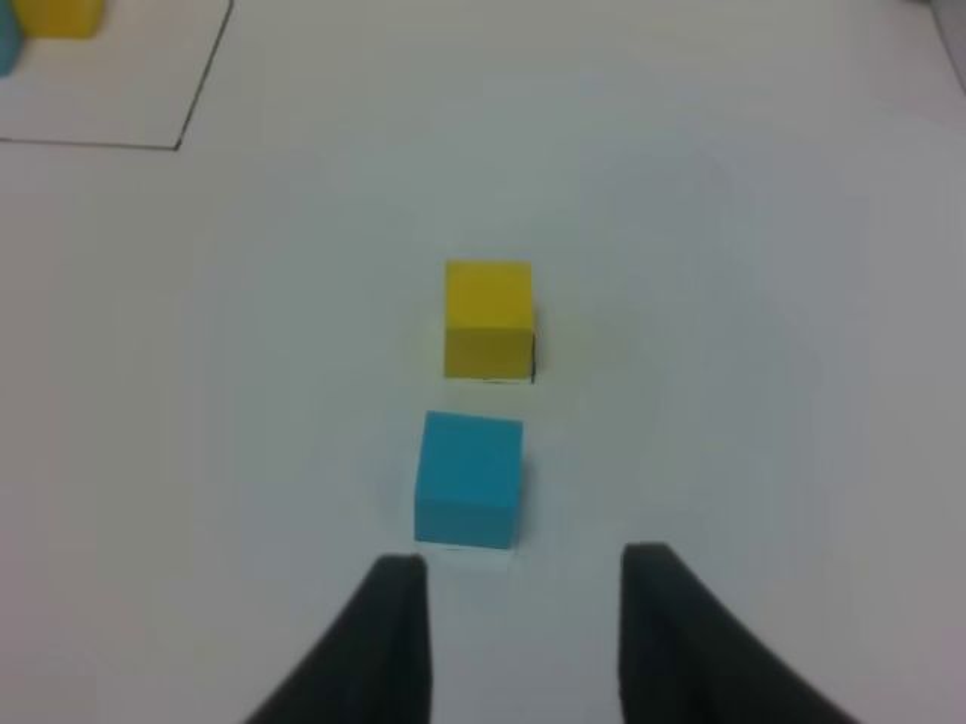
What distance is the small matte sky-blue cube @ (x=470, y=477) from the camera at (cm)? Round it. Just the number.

37

